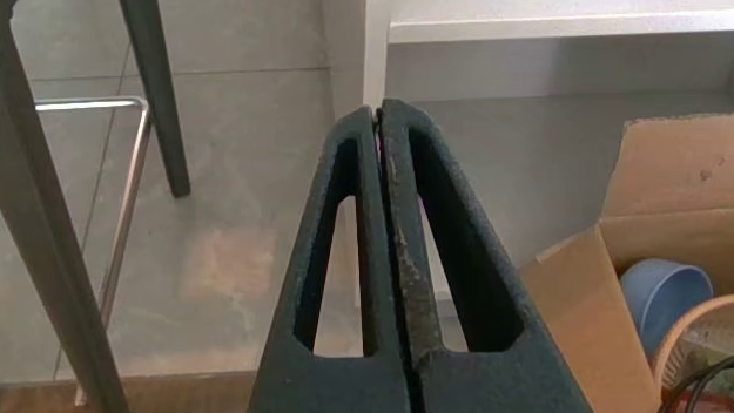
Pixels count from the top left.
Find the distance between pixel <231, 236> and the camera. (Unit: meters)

approx. 1.04 meters

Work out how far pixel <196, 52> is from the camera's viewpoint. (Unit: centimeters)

approx. 133 centimeters

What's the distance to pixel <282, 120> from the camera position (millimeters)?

approx. 1205 millimeters

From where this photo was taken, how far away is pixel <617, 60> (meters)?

approx. 1.06 meters

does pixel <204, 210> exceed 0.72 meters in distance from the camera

yes

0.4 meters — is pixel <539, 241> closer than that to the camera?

no

